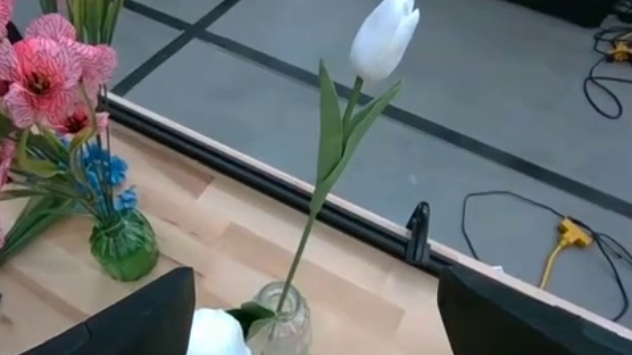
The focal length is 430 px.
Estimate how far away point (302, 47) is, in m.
2.036
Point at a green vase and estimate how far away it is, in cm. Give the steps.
Location: (122, 240)
Endpoints: (97, 260), (154, 235)
Size in pixels = √((154 - 97)² + (260 - 235)²) = 62 px
Actual size ≈ 6.2 cm
Distance from the camera = focal length · actual size / size in pixels = 430 · 6.2 / 62 = 43.0 cm
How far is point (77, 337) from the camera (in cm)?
6.8
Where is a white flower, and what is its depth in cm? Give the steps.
Location: (384, 35)
Endpoints: (363, 24), (407, 45)
Size in pixels = √((407 - 363)² + (45 - 24)²) = 49 px
Actual size ≈ 2.5 cm
Distance from the camera = focal length · actual size / size in pixels = 430 · 2.5 / 49 = 21.9 cm
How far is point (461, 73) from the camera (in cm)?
197.3
